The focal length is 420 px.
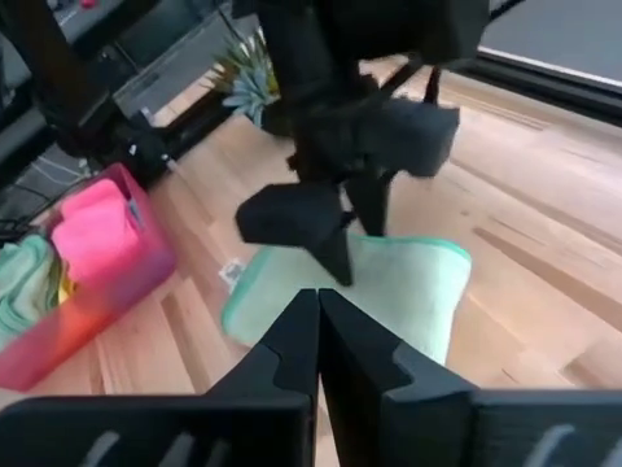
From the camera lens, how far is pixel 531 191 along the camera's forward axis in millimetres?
349

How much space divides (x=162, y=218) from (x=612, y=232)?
471mm

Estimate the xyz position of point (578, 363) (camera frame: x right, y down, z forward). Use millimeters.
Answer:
(164, 80, 267)

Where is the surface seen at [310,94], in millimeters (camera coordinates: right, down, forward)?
(-1, -92, 278)

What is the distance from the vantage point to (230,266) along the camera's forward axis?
1.441 feet

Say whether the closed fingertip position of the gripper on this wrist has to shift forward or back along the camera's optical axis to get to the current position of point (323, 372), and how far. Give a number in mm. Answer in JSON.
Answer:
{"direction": "back", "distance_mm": 18}

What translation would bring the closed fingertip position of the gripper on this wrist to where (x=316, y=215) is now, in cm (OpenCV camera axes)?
(0.1, -3.0, 15.9)

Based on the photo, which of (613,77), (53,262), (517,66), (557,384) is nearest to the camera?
(557,384)

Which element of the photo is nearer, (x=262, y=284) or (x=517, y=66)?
(x=262, y=284)

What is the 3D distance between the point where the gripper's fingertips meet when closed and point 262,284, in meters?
0.271

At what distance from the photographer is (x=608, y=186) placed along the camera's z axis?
0.326 metres

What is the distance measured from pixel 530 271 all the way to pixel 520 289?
0.016m

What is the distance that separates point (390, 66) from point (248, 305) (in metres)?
0.352

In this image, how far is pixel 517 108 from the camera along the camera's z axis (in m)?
0.406

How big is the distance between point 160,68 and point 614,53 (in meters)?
3.548

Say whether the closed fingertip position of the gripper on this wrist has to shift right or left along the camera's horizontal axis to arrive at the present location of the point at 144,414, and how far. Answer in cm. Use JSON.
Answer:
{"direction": "left", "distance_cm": 1.7}

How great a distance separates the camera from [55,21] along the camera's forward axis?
41.3cm

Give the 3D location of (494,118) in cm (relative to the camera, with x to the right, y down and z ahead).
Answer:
(17.3, -10.9, 41.0)

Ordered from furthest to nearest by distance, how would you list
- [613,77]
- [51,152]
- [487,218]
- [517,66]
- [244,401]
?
[51,152]
[517,66]
[613,77]
[487,218]
[244,401]

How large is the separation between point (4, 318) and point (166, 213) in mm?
218

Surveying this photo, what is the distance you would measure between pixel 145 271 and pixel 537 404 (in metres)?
0.458

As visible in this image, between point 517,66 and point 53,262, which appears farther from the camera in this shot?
point 53,262

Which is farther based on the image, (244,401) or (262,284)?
(262,284)

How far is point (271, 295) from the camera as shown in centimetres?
37.1

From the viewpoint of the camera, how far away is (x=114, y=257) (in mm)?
423

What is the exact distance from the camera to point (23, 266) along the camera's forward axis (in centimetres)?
49.3

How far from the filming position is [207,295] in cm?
42.9
